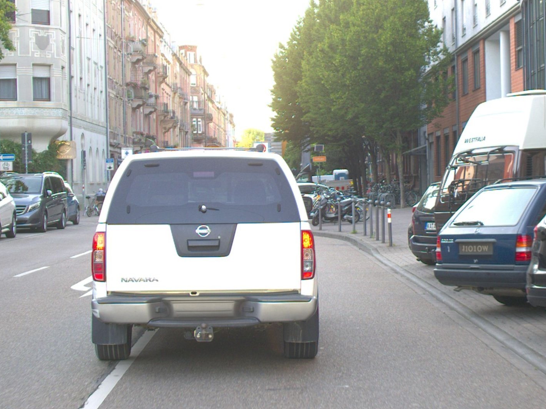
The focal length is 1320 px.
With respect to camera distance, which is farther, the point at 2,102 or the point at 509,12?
the point at 2,102

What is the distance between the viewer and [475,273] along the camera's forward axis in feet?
46.6

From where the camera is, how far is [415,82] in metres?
56.2

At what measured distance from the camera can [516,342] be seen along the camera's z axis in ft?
40.0

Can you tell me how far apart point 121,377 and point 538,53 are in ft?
111

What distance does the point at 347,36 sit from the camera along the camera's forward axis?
57.2 metres

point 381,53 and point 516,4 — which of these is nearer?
point 516,4

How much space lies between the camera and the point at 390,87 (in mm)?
57234

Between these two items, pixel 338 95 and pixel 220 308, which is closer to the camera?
pixel 220 308

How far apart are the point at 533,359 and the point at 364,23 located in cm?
4605

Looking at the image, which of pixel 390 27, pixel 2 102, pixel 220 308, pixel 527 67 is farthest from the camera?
pixel 2 102

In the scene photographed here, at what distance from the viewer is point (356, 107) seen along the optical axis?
57.9 m

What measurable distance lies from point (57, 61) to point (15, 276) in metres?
43.7

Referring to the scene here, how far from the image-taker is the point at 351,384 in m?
9.98

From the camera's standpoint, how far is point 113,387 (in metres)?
9.73

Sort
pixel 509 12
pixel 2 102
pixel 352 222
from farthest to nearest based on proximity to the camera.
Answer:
pixel 2 102
pixel 509 12
pixel 352 222

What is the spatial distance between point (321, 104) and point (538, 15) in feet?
110

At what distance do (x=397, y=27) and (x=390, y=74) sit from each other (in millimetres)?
2011

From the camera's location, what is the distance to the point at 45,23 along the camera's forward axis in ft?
207

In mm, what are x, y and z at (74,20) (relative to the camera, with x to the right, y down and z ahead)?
(-9847, -9067, 65696)

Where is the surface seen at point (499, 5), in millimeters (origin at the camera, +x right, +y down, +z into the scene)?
(9469, -8261, 55211)

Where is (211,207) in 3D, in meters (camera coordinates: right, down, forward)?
(-0.46, 0.02, 9.88)

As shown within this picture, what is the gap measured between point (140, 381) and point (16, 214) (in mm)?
26172
